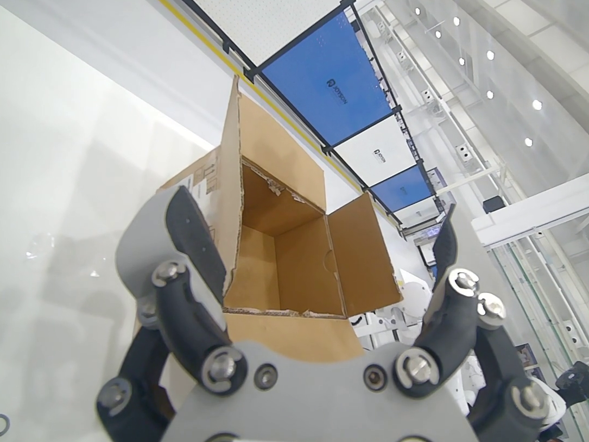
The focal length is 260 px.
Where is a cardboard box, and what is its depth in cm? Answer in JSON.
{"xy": [303, 271], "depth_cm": 56.9}
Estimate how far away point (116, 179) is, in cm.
38.3
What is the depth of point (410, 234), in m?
5.885
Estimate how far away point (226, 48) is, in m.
2.326
